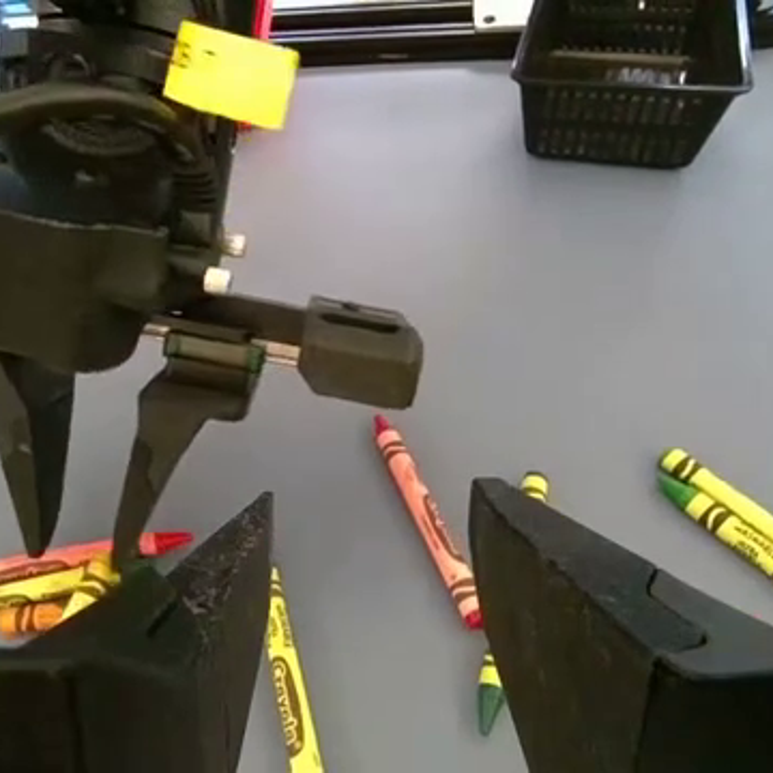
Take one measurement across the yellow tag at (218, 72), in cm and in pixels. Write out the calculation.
Physical size ≈ 2.7 cm
Edges: (173, 60), (291, 92)
Apparent size = √((291 - 173)² + (92 - 60)²) = 122 px
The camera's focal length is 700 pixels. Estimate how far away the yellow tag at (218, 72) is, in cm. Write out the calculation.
Distance = focal length · physical size / apparent size = 700 · 2.7 / 122 = 15.5 cm
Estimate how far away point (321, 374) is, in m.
0.18
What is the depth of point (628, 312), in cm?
30.8
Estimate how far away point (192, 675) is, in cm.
6.2
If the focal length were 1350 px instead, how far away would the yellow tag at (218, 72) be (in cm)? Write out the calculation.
Distance = focal length · physical size / apparent size = 1350 · 2.7 / 122 = 29.9 cm
